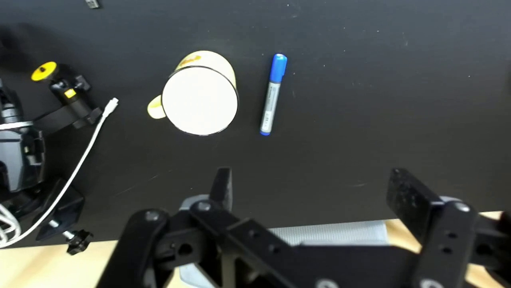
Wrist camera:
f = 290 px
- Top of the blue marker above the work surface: 2 cm.
